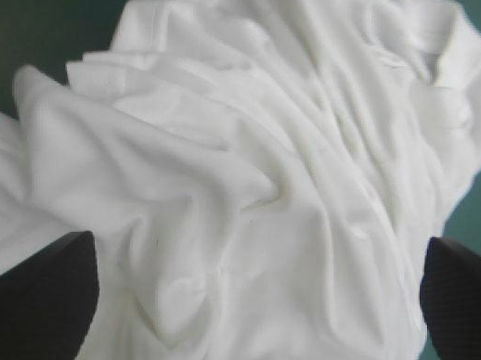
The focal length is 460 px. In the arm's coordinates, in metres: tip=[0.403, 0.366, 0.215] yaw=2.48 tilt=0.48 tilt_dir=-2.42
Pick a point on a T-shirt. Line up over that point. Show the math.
T-shirt: at (313, 91)
Spot straight below the gripper: (242, 243)
Offset right in the image: about 0.032 m
Offset up in the image: about 0.067 m
Image right, in the arm's axes = (cos(yaw), sin(yaw)) = (cos(2.48), sin(2.48)) = (-0.789, 0.614)
Image up, in the arm's axes = (-sin(yaw), cos(yaw)) = (-0.614, -0.789)
Move = offset right * image right + offset up * image up = 0.032 * (-0.789, 0.614) + 0.067 * (-0.614, -0.789) = (-0.066, -0.033) m
Target = tip + move = (0.403, 0.366) + (-0.066, -0.033) = (0.337, 0.333) m
Length of the move = sqrt((-0.066)^2 + (-0.033)^2) = 0.074 m
Already lined up (within 0.02 m)? 0.074 >= 0.02, so no
